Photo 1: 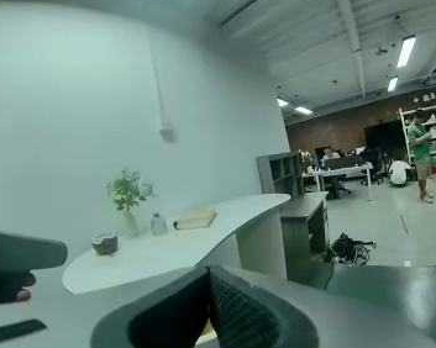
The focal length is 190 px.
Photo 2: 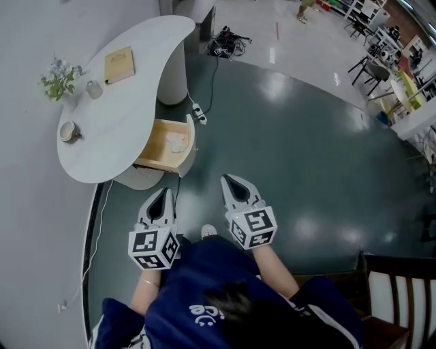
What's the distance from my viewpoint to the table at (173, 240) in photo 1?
68.4 centimeters
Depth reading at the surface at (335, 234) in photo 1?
241.7 centimeters
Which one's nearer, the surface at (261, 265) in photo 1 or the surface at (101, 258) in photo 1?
the surface at (101, 258) in photo 1
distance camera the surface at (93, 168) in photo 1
81.0 centimeters
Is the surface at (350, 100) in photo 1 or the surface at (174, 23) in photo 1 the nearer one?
the surface at (174, 23) in photo 1
